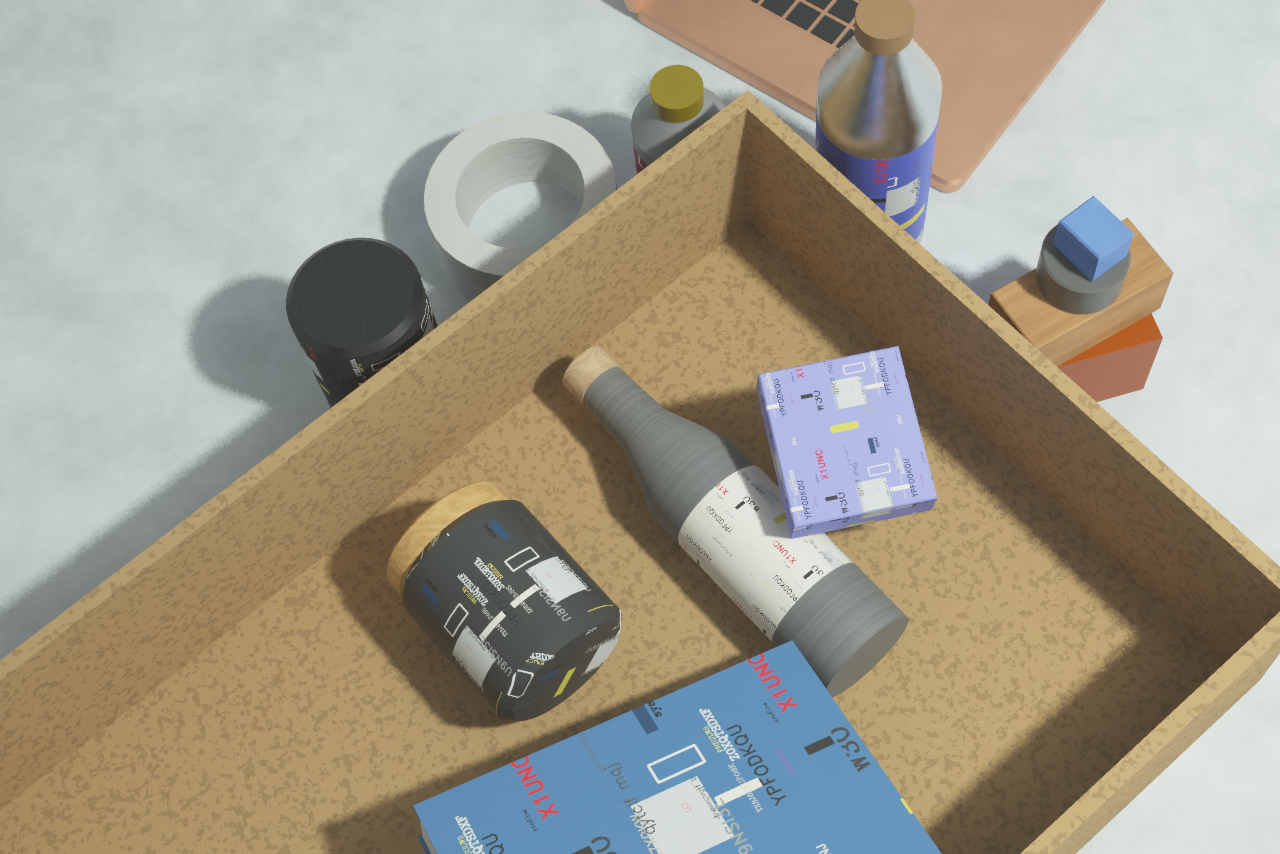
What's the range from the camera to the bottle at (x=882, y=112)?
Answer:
The depth is 98 cm.
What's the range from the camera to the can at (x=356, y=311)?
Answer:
The depth is 100 cm.
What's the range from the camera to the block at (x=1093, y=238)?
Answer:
The depth is 94 cm.
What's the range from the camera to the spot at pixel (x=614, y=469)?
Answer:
The depth is 107 cm.
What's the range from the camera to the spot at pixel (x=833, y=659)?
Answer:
The depth is 96 cm.
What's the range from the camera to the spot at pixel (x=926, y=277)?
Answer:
The depth is 98 cm.
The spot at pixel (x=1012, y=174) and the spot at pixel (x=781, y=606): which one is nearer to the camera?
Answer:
That would be the spot at pixel (x=781, y=606).
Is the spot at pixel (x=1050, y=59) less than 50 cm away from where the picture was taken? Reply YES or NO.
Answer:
NO.
